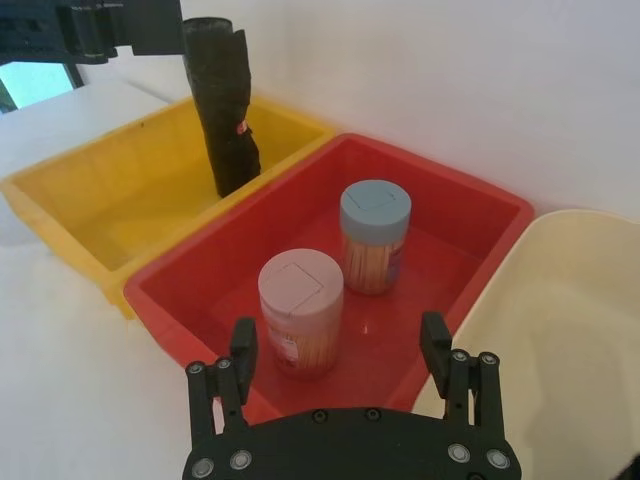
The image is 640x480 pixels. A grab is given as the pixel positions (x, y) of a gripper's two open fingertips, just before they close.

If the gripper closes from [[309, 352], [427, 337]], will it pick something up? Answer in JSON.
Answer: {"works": false, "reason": "finger_hits_object"}

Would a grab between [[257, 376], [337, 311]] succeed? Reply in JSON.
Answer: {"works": false, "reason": "finger_hits_object"}

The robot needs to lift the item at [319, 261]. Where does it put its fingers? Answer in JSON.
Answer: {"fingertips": [[247, 314], [359, 304]]}

